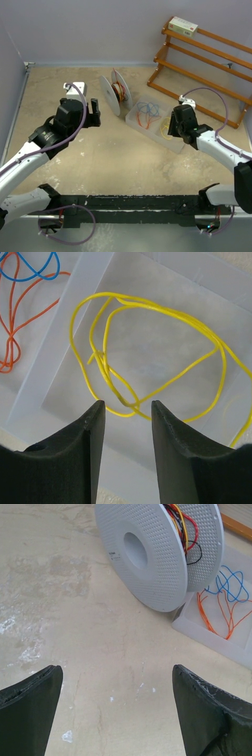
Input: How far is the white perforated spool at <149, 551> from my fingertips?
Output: about 0.193 m
